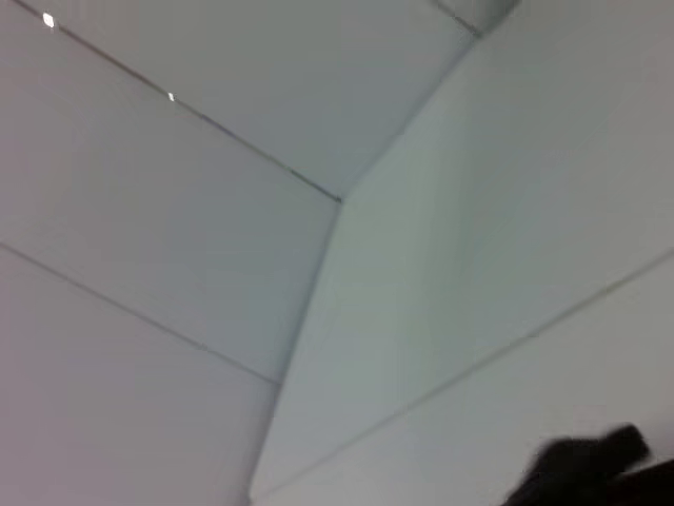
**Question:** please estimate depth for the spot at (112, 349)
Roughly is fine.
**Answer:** Close to 33 in.

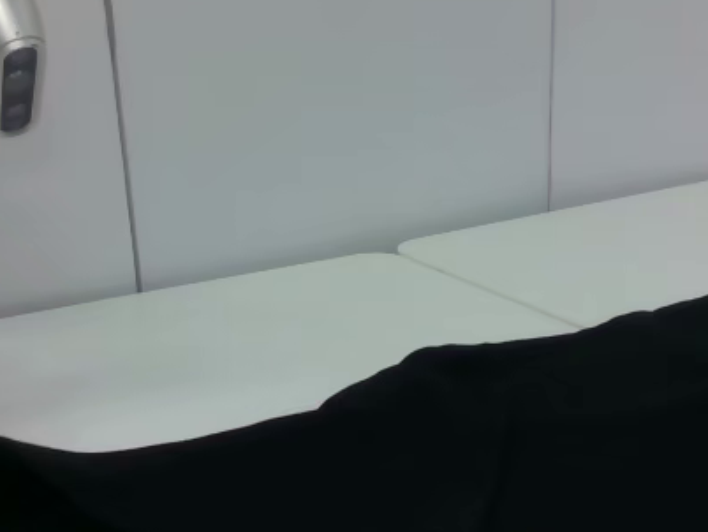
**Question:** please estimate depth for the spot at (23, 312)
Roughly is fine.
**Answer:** Close to 30 in.

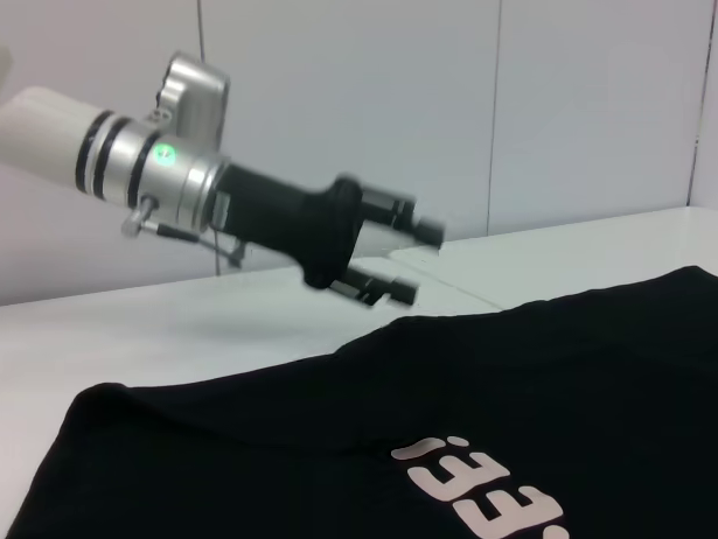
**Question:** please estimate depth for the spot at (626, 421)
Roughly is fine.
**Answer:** Close to 19 in.

